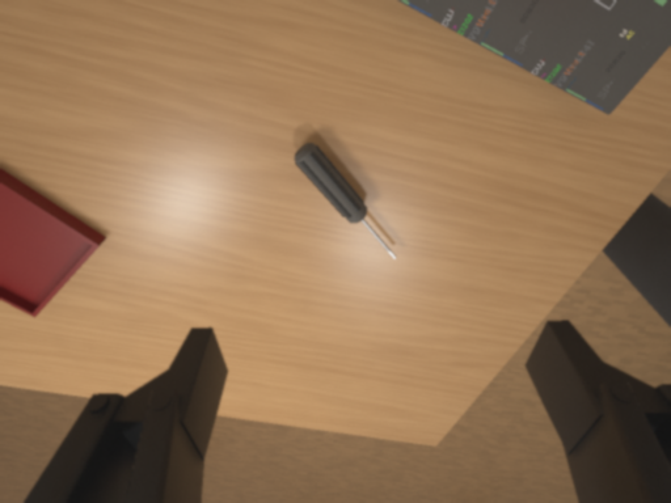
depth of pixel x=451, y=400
Depth: 49.9 centimeters.

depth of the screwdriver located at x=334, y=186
Depth: 28.6 centimeters.

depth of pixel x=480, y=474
Depth: 218.3 centimeters.

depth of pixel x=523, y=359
Depth: 151.1 centimeters.

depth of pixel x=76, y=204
Depth: 32.7 centimeters.

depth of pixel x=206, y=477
Depth: 232.2 centimeters.

